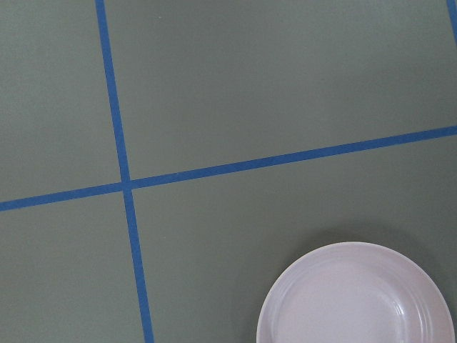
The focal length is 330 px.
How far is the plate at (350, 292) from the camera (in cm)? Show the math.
Real size ~ 17.6 cm
Opposite edges: (268, 292), (440, 292)
Size in pixels = 440 - 268 = 172 px
Depth = focal length * real size / size in pixels = 330 * 17.6 / 172 = 33.8 cm
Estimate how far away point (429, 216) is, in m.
0.369
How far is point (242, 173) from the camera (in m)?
0.376
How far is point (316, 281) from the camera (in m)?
0.362
